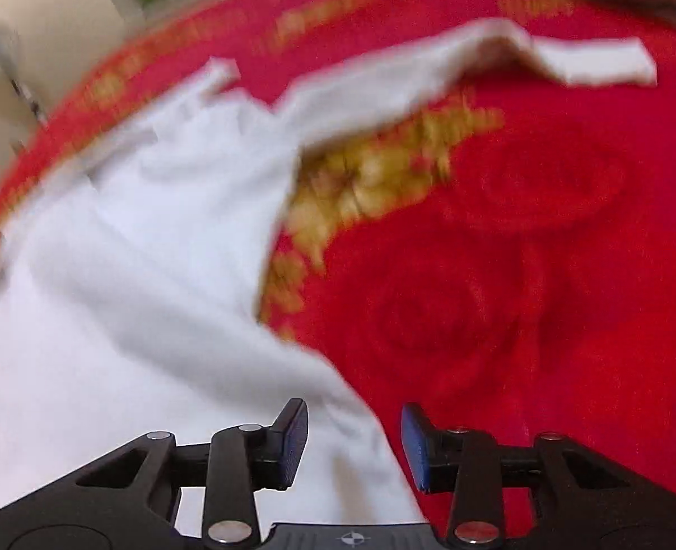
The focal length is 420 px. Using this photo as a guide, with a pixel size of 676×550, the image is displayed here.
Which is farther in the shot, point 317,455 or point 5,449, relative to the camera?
point 5,449

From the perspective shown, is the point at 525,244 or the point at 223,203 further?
the point at 223,203

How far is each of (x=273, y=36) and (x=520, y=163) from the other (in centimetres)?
56.9

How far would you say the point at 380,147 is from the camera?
13.31 inches

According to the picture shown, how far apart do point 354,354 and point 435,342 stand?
0.04 meters

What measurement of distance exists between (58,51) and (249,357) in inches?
91.54

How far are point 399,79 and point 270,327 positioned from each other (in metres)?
0.27

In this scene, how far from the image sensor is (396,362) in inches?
8.69

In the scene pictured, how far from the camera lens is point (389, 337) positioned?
23.1cm

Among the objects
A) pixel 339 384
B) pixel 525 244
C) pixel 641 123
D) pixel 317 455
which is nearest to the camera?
pixel 317 455

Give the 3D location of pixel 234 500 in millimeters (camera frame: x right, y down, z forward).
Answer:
(-18, 38, 63)

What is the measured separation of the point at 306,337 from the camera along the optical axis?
245 mm

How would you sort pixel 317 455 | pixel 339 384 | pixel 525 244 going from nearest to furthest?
pixel 317 455
pixel 339 384
pixel 525 244

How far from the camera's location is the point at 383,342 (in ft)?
0.75

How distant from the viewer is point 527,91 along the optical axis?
0.34 metres

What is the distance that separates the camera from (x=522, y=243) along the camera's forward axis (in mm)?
241

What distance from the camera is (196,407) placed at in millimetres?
210

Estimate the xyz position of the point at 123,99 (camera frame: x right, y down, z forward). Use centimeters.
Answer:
(-43.5, -36.4, 72.3)

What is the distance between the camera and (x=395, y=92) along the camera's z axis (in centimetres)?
36.6

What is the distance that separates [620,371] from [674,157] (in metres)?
0.21

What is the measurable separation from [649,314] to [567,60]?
0.959 feet

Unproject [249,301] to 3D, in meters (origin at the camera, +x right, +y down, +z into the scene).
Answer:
(-0.057, 0.016, 0.267)
